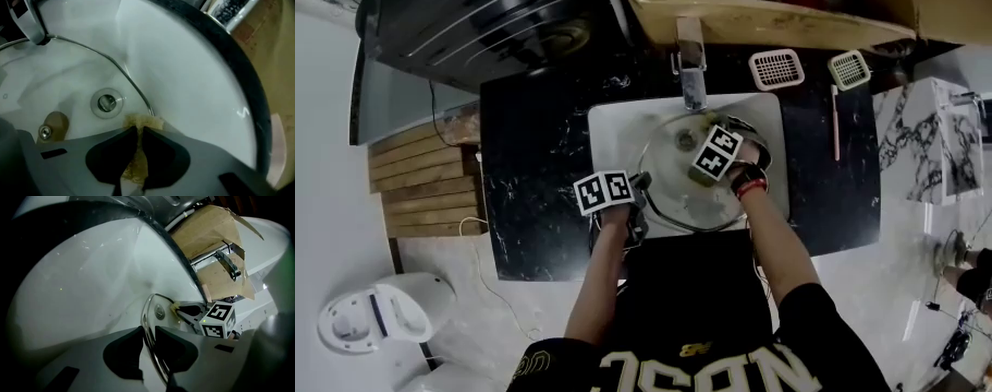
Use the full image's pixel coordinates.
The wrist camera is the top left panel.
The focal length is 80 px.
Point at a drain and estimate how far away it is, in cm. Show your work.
Location: (107, 102)
Opposite edges: (90, 103), (122, 103)
Size in pixels = 122 - 90 = 32 px
True size: about 6.0 cm
Distance from the camera = focal length * true size / size in pixels = 80 * 6.0 / 32 = 15.0 cm
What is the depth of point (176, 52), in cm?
8.5
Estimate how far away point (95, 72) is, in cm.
15.6
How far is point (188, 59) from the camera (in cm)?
7.6
